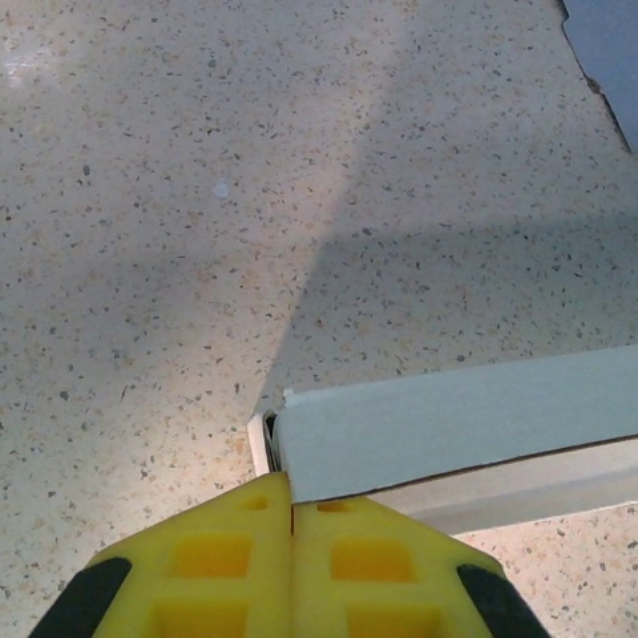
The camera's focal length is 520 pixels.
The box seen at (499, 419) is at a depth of 4 in.
